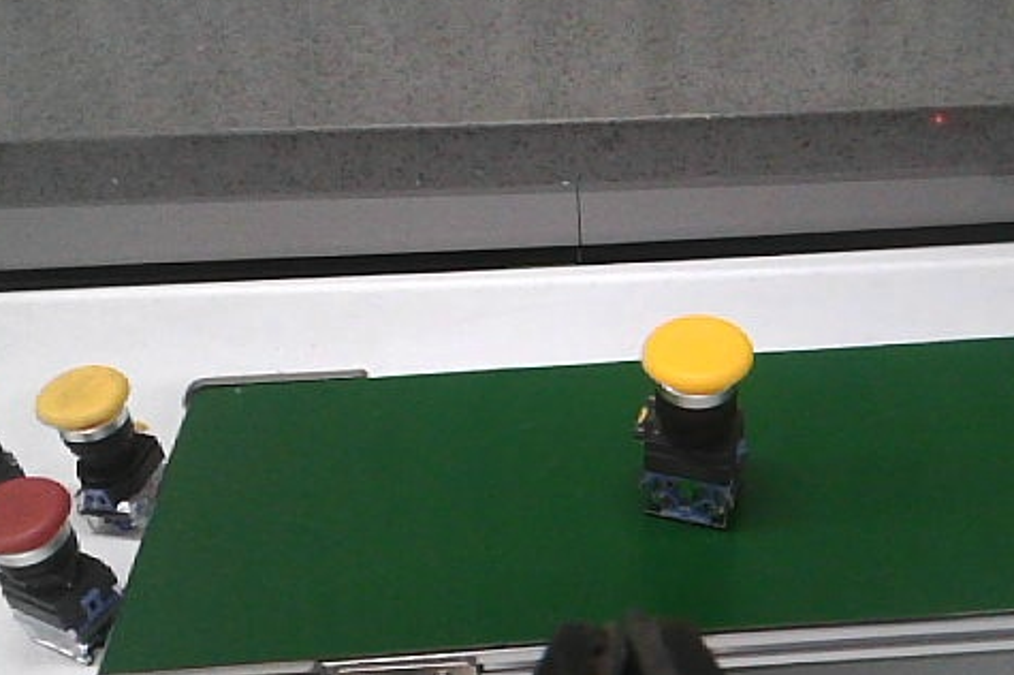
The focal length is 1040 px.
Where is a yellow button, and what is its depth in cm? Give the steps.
Position in the image: (694, 353)
Endpoints: (643, 354), (752, 354)
Span in pixels = 752 - 643 = 109 px
Real span ~ 3.7 cm
Distance = focal length * real span / span in pixels = 1040 * 3.7 / 109 = 35.3 cm
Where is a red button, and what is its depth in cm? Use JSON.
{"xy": [16, 517], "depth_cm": 39.8}
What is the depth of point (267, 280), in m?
0.638
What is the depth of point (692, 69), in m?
0.620
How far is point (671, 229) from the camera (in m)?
0.641
